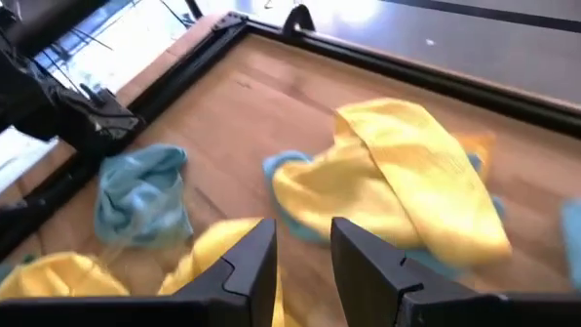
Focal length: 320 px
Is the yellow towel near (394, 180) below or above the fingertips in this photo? above
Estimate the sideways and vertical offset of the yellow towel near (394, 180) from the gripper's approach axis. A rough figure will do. right 10 cm and down 5 cm
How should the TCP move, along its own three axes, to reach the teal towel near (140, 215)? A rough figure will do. left 20 cm, down 14 cm and forward 28 cm
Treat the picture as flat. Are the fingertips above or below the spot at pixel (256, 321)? above
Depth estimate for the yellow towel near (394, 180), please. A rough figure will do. 30 cm
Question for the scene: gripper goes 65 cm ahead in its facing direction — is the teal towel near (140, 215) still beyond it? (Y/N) N
